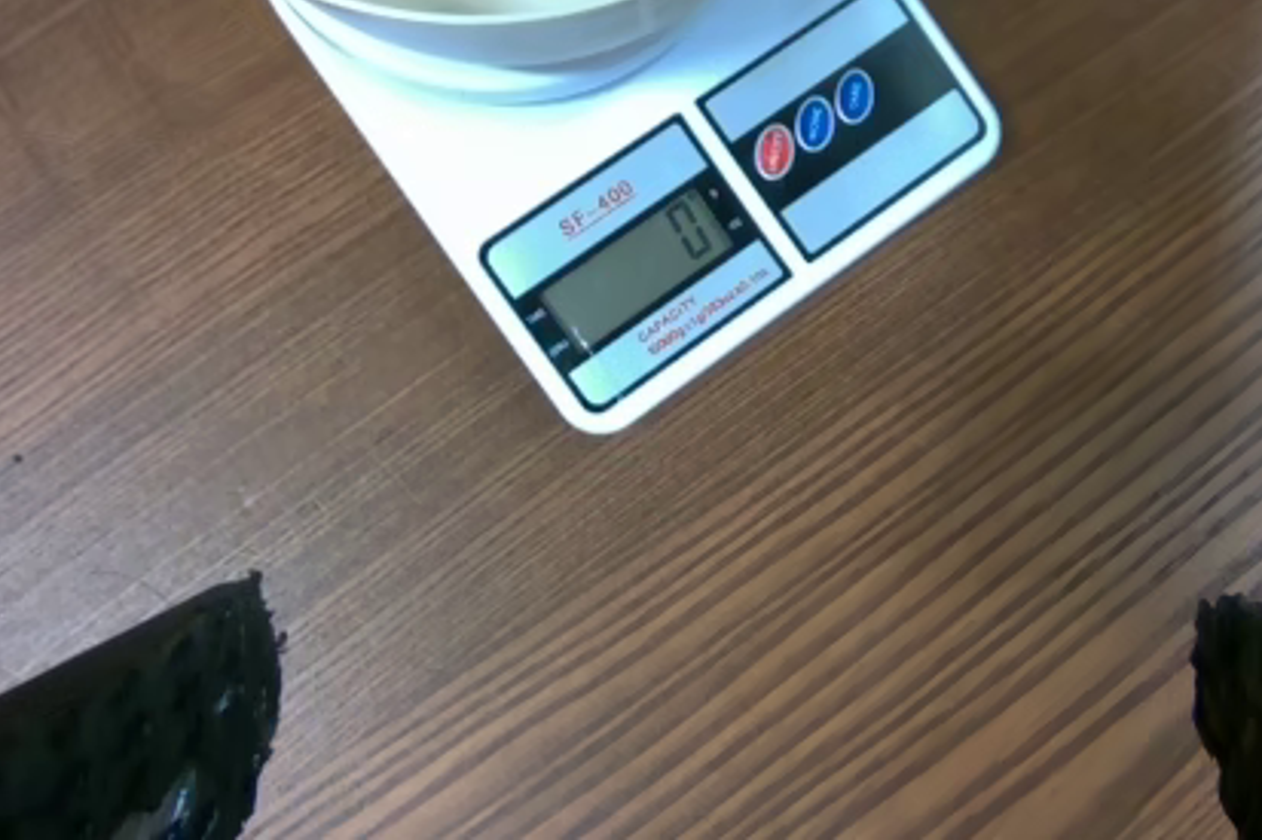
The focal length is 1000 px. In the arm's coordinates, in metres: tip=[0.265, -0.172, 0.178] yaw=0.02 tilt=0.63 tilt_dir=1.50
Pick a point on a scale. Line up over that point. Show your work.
Scale: at (646, 209)
Going straight down, the gripper lands at: (711, 525)
Offset right in the image: about -0.020 m
Offset up in the image: about 0.085 m
Image right, in the arm's axes = (cos(yaw), sin(yaw)) = (cos(0.02), sin(0.02)) = (1.000, 0.020)
Image up, in the arm's axes = (-sin(yaw), cos(yaw)) = (-0.020, 1.000)
Move = offset right * image right + offset up * image up = -0.020 * (1.000, 0.020) + 0.085 * (-0.020, 1.000) = (-0.022, 0.085) m
Goal = tip + move = (0.265, -0.172) + (-0.022, 0.085) = (0.243, -0.087) m
Distance to move = sqrt((-0.022)^2 + 0.085^2) = 0.088 m
Already lined up (within 0.02 m)? 0.088 >= 0.02, so no
